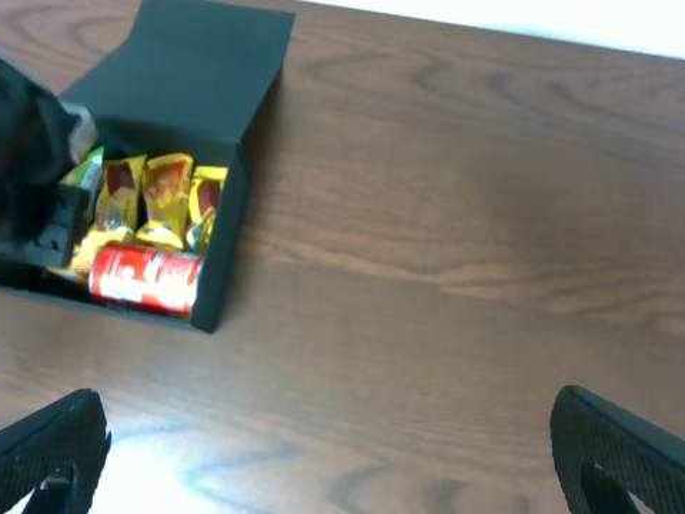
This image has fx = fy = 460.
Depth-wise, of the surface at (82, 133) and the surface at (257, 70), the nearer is the surface at (82, 133).
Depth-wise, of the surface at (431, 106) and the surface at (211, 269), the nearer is the surface at (211, 269).
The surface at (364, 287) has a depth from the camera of 49.1 cm.
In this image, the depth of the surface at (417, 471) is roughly 44.2 cm.
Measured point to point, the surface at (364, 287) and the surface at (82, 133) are 29.6 cm apart.
